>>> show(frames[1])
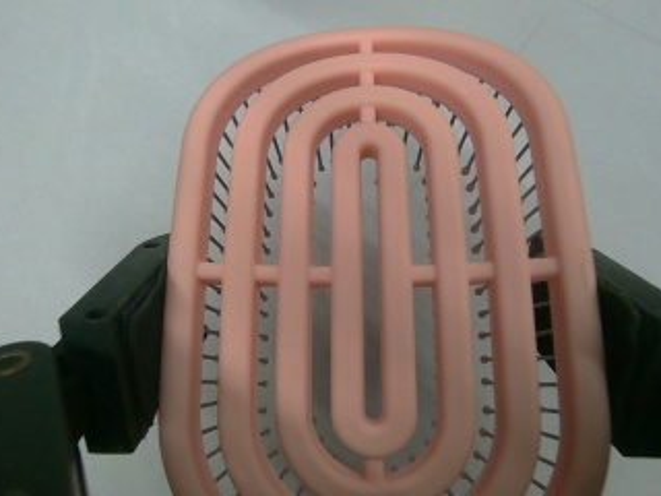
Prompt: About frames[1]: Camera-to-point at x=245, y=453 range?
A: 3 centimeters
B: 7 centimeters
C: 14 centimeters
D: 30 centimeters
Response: B

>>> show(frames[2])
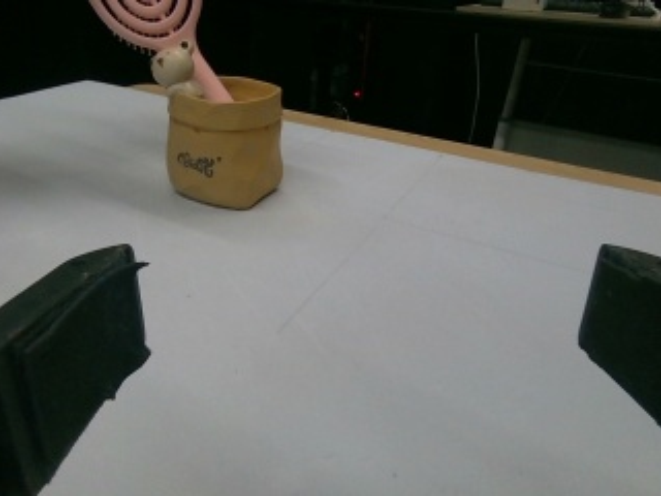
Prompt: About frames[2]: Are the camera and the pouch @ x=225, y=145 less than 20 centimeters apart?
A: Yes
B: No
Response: B

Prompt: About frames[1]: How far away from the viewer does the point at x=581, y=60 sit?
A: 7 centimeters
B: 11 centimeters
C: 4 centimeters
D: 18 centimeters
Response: D

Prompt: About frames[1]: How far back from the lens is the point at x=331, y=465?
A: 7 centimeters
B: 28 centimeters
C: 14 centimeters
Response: A

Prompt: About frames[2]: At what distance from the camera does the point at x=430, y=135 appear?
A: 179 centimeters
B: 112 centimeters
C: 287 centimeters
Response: A

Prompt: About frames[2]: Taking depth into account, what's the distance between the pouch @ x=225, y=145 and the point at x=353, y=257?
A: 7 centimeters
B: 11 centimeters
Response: B

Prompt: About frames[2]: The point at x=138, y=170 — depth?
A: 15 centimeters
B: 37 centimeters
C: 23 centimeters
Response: B

